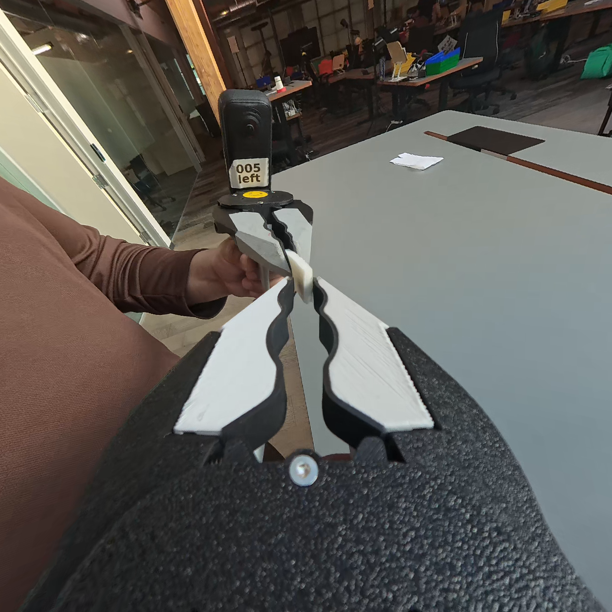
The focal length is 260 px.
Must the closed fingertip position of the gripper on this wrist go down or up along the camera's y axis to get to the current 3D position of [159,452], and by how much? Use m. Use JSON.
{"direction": "down", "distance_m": 0.047}

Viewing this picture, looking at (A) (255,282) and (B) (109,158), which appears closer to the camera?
(A) (255,282)

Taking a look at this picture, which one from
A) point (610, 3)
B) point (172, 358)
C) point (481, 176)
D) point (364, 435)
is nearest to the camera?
point (364, 435)

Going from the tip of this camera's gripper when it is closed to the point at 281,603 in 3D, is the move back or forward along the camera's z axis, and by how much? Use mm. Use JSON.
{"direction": "back", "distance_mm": 116}

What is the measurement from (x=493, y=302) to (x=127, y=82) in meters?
5.632

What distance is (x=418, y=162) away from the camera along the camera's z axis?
2.412 feet

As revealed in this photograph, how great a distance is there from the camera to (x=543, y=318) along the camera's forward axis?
1.045ft

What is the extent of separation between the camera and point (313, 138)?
4674mm

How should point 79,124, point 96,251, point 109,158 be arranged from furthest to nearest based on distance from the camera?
1. point 109,158
2. point 79,124
3. point 96,251

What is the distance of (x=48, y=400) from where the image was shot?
0.590 feet

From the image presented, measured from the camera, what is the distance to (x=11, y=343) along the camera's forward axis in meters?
0.176

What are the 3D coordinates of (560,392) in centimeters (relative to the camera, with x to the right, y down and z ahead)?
(25.9, 8.8, 26.1)

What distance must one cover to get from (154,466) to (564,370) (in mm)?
379

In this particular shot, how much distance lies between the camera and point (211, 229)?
10.860ft

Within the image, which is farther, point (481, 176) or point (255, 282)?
point (481, 176)

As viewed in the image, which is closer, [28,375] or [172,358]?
[28,375]

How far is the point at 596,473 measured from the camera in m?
0.214

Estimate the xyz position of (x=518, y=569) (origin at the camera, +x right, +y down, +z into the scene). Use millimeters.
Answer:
(33, 41, 40)

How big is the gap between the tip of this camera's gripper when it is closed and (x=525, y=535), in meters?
0.127

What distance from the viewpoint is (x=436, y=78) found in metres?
2.769

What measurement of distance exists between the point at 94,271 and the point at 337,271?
37.9cm

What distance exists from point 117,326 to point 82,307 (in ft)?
0.110

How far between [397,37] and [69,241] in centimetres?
443.7

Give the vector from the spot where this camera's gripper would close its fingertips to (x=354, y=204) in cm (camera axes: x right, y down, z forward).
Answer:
(12.6, -24.9, 51.4)

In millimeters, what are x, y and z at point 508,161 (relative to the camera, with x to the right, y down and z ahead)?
(475, -339, 603)

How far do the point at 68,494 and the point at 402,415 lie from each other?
0.238 metres

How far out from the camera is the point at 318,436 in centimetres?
29.8
